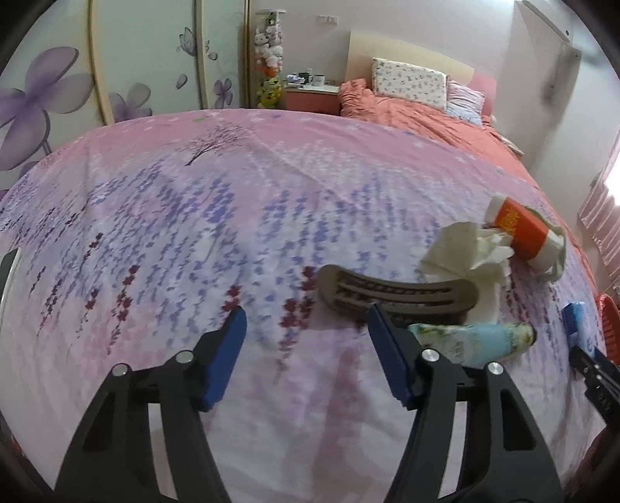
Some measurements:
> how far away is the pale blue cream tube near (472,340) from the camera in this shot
110mm
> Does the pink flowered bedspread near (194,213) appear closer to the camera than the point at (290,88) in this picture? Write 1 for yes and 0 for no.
1
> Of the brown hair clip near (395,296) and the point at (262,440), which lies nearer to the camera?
the point at (262,440)
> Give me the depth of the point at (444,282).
134mm
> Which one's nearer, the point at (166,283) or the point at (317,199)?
the point at (166,283)
